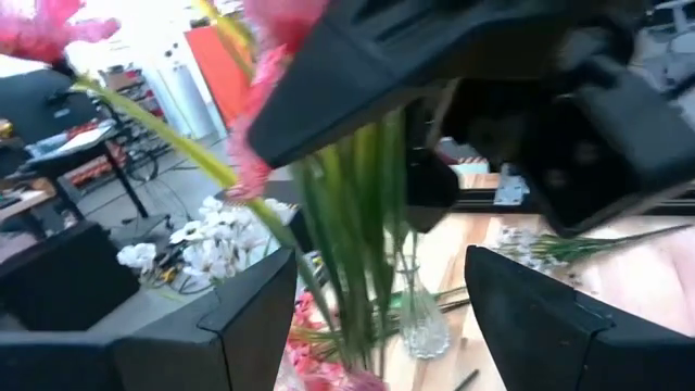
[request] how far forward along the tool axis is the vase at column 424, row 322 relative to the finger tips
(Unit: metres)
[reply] Roughly 0.293 m
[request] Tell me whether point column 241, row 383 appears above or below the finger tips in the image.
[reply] Below
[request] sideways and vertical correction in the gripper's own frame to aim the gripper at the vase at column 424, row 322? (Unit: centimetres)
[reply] 8.8 cm to the right, 26.3 cm down
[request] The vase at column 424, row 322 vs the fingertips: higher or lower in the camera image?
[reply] Lower
